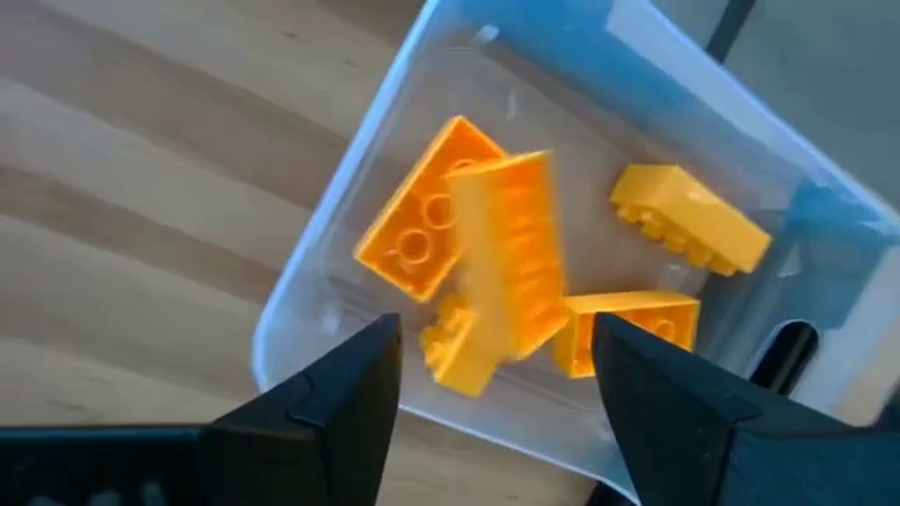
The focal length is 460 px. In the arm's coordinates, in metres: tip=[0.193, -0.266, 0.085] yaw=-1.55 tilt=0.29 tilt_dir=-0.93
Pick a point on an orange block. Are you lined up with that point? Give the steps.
Orange block: pixel (408, 248)
Going straight down, the gripper lands at: (447, 273)
Gap right in the image ≈ -0.014 m
Gap up in the image ≈ 0.010 m
Image right, in the arm's axes = (cos(yaw), sin(yaw)) = (cos(-1.55), sin(-1.55)) = (0.021, -1.000)
Image up, in the arm's axes = (-sin(yaw), cos(yaw)) = (1.000, 0.021)
Move = gap right × image right + gap up × image up = -0.014 × (0.021, -1.000) + 0.010 × (1.000, 0.021) = (0.010, 0.014) m
Target = tip + move = (0.193, -0.266) + (0.010, 0.014) = (0.203, -0.252) m
Length of the move = √(0.010² + 0.014²) = 0.017 m
Lined up (within 0.02 m)? 0.017 < 0.02, so yes
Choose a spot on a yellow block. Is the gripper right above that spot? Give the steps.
Yellow block: pixel (664, 201)
Going straight down, the gripper lands at: (447, 273)
Gap right in the image ≈ 0.095 m
Gap up in the image ≈ 0.024 m
Image right, in the arm's axes = (cos(yaw), sin(yaw)) = (cos(-1.55), sin(-1.55)) = (0.021, -1.000)
Image up, in the arm's axes = (-sin(yaw), cos(yaw)) = (1.000, 0.021)
Move = gap right × image right + gap up × image up = 0.095 × (0.021, -1.000) + 0.024 × (1.000, 0.021) = (0.026, -0.094) m
Target = tip + move = (0.193, -0.266) + (0.026, -0.094) = (0.219, -0.360) m
Length of the move = √(0.026² + (-0.094)²) = 0.098 m
Lined up (within 0.02 m)? 0.098 ≥ 0.02, so no
